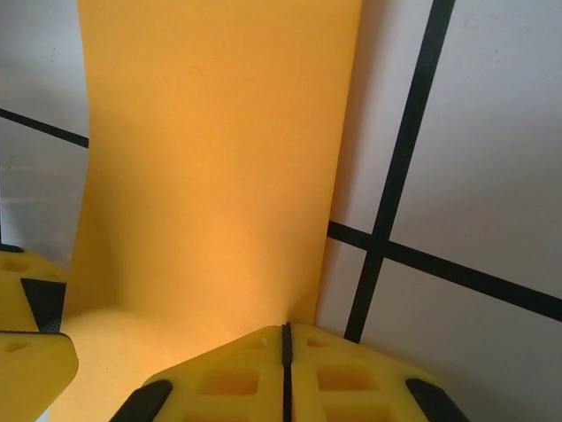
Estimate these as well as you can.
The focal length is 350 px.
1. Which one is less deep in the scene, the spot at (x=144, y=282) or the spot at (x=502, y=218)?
The spot at (x=502, y=218), it seems.
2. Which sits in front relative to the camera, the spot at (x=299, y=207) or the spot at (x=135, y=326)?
That's the spot at (x=299, y=207).
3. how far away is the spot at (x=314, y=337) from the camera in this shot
8.1 cm from the camera.
